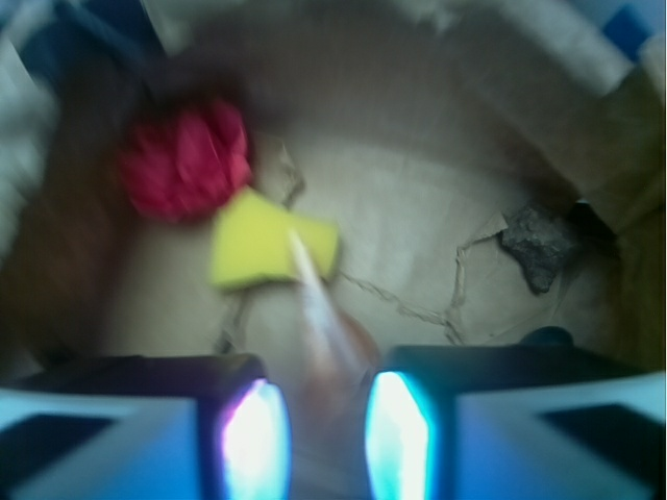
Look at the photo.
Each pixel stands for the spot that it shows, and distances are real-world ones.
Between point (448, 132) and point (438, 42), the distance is 5.1 centimeters.
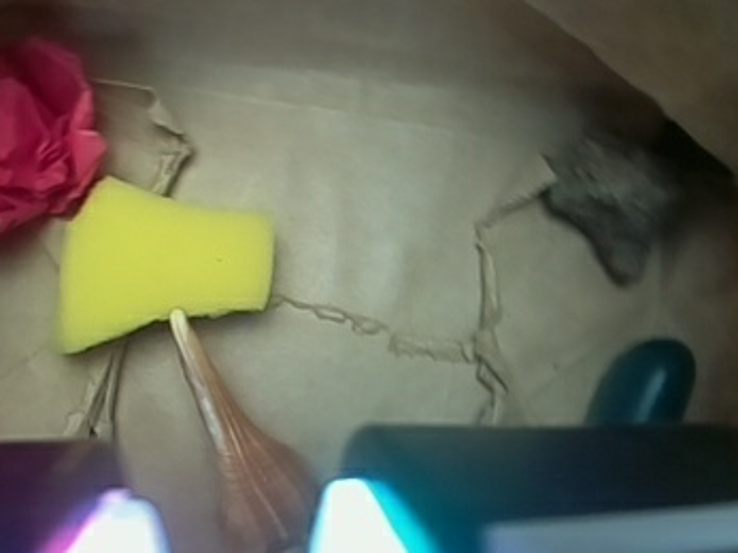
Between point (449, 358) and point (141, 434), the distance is 9.3 centimeters.
